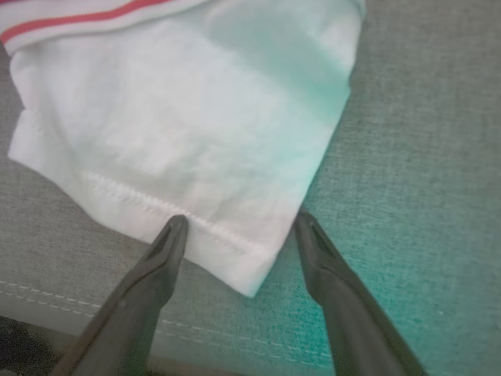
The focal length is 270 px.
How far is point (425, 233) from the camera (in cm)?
9.2
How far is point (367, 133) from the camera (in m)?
0.096
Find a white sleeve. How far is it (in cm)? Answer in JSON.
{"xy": [180, 107], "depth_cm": 10.0}
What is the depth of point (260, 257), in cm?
9.9
